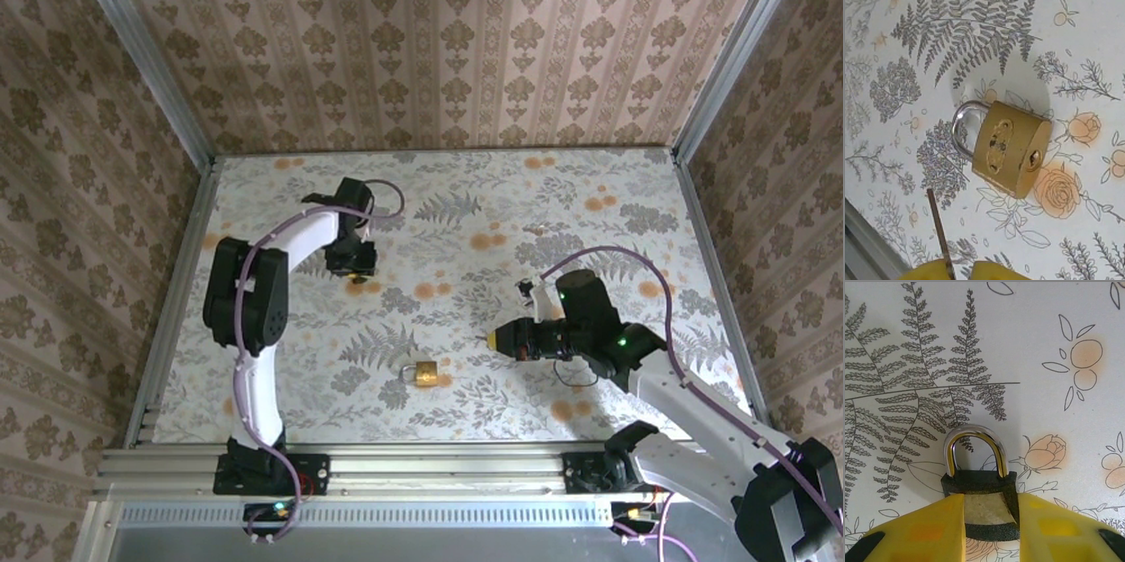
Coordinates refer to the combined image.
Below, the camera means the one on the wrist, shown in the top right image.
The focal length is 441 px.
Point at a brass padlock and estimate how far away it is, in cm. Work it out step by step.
Location: (1007, 148)
Endpoints: (983, 178), (1012, 106)
Span in pixels = √((1012 − 983)² + (178 − 106)²) = 78 px
True span ≈ 4.7 cm
Distance = focal length × true span ÷ span in pixels = 441 × 4.7 ÷ 78 = 26.6 cm
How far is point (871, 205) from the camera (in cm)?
38.1
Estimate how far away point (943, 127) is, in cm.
32.1
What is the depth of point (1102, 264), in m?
0.22
